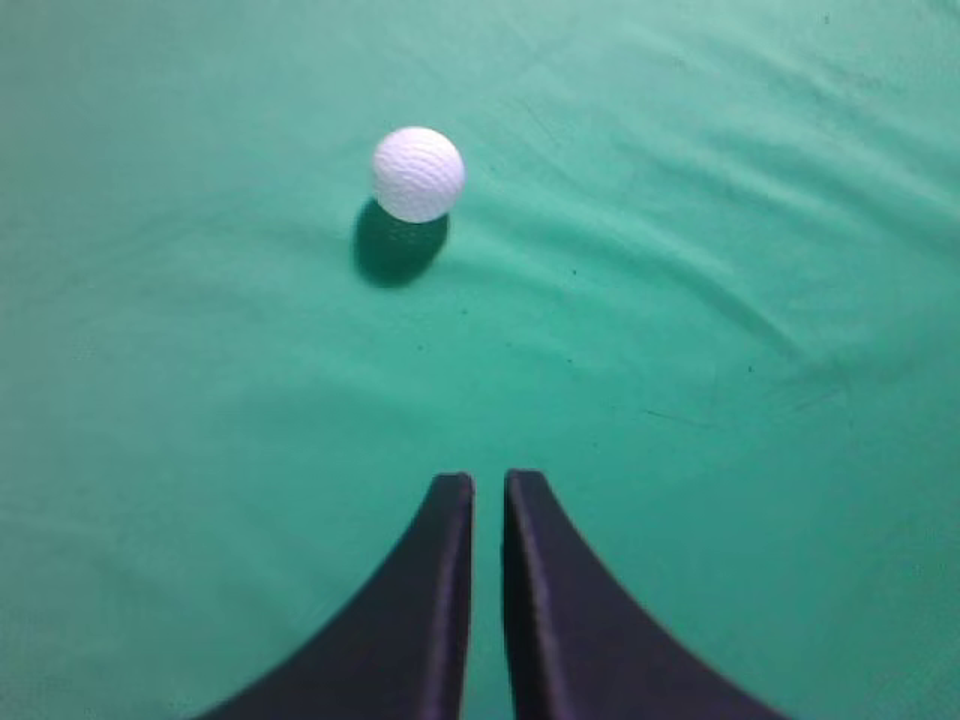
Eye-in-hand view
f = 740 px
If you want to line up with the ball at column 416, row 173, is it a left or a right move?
Left
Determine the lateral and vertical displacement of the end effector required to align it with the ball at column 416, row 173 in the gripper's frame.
30 mm left, 26 mm up
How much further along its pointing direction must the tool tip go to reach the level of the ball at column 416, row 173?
207 mm
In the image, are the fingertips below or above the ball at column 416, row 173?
Below
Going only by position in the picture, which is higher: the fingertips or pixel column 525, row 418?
Pixel column 525, row 418
